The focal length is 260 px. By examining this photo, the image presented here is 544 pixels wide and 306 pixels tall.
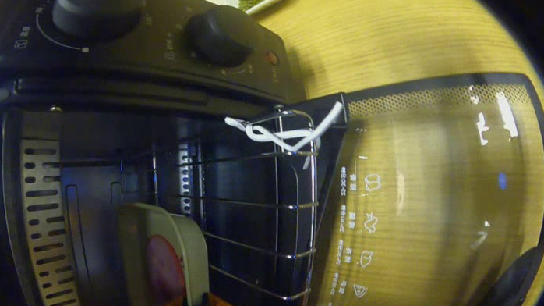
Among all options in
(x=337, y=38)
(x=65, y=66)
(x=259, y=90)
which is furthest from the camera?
(x=337, y=38)

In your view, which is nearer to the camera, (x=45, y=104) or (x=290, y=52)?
(x=45, y=104)

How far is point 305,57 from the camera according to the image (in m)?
0.178

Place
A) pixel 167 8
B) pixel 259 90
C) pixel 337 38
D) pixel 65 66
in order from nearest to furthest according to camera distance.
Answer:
pixel 65 66
pixel 167 8
pixel 259 90
pixel 337 38

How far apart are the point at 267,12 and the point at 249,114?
0.464 ft

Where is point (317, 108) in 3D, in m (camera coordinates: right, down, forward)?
(0.023, -0.025, 0.121)

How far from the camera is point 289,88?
15.4cm

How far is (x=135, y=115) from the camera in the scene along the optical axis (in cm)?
9.5

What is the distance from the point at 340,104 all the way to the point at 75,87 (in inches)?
4.21

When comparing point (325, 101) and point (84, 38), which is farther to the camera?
point (325, 101)

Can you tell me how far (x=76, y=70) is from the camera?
0.205 ft

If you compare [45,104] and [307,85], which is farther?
[307,85]

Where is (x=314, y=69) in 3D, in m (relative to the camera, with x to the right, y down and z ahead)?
(0.035, -0.069, 0.174)

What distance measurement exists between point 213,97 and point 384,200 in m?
0.112

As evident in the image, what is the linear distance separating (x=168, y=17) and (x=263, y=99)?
2.65 inches

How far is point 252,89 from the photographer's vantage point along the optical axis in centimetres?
12.5

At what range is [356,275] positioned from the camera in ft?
0.452

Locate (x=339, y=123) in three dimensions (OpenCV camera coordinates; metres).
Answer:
(0.032, -0.016, 0.113)

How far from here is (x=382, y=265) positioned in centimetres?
12.9

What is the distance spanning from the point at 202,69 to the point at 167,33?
2.4 centimetres

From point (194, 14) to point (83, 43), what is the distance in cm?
6.2

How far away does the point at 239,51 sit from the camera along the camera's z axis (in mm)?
109

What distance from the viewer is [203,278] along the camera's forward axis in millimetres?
121
